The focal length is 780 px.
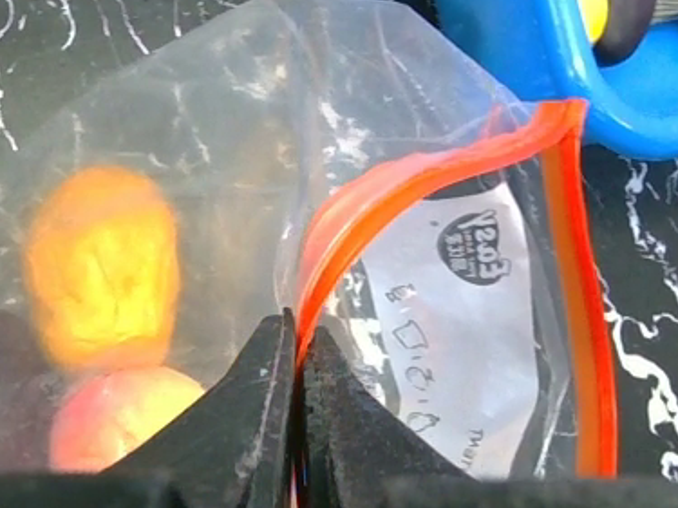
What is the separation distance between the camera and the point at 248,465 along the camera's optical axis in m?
0.082

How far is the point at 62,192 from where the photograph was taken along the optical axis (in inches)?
13.63

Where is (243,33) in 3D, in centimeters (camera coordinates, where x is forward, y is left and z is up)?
(37.9, 4.7, 10.8)

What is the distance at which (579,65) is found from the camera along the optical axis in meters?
0.292

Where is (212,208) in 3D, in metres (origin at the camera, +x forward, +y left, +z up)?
(0.366, 0.060, 0.021)

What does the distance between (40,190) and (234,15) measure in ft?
0.409

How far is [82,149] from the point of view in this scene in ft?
1.144

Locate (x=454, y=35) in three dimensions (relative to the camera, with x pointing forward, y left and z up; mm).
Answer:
(393, -58, 110)

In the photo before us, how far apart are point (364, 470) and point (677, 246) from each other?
1.401 feet

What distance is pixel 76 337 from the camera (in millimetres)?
338

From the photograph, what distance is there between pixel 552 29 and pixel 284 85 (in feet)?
0.464

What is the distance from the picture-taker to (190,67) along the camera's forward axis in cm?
37.0

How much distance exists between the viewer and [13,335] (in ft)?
1.110

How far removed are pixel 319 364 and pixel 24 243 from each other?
26.0 cm

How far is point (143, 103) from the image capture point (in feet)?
1.184

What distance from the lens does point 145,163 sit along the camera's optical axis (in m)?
0.365
